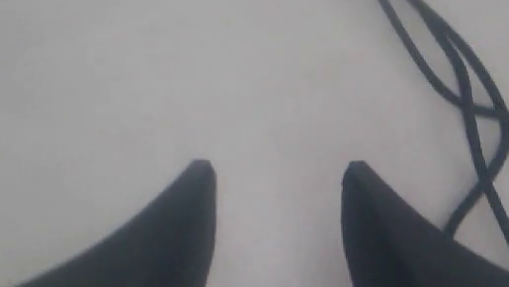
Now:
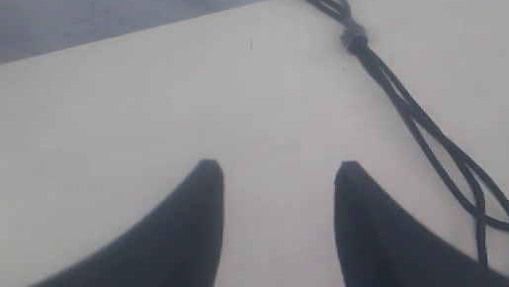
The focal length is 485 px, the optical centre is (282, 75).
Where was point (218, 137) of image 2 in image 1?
[138, 17]
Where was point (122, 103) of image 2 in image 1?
out of view
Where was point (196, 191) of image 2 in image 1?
on the gripper
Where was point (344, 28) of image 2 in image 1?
out of view
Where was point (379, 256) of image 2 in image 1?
on the gripper
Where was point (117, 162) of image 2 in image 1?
[19, 60]
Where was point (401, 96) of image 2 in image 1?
out of view
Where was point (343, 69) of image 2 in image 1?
out of view
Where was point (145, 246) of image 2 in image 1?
on the gripper
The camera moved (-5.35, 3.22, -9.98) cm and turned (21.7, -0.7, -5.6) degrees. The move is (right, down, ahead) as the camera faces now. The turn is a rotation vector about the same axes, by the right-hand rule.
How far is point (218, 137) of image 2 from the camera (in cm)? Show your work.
In image 1: (138, 17)
Lens distortion: small
Without the rotation = (138, 17) rotated by (-21.7, 0.7, 5.6) degrees = (139, 189)
Disparity in x = 139 - 218 = -79 px
Pixels from centre = 139 - 282 = -143 px
Depth = (focal length × move right - pixels from centre × move ahead) / disparity = (485 × (-5.35) - (-143) × (-9.98)) / (-79) = (-2594.75 - 1427.14) / (-79) = -4021.89 / (-79) = 50.9 cm
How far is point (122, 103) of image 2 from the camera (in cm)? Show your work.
In image 1: out of view, so can't triangulate
Depth ≈ 55.0 cm
